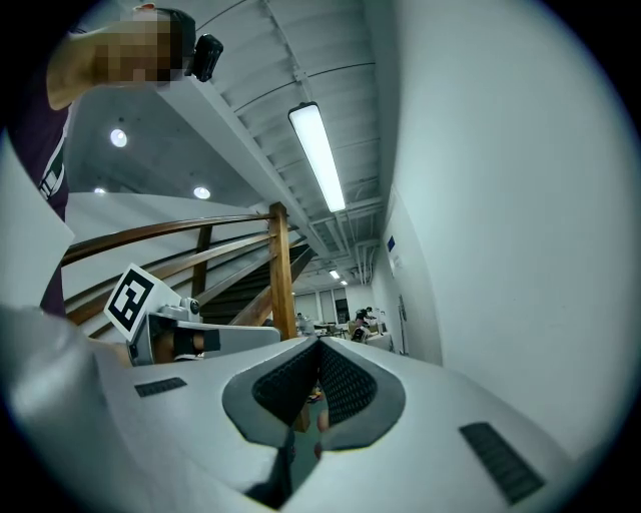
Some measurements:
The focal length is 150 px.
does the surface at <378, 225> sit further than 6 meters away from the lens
no
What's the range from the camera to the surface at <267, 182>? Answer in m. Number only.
1.4
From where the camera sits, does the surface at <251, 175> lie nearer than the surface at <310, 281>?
yes
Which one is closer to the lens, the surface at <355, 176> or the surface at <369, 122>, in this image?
surface at <369, 122>
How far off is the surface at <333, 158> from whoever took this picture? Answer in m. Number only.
1.2
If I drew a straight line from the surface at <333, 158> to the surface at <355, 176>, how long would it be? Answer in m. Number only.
0.8
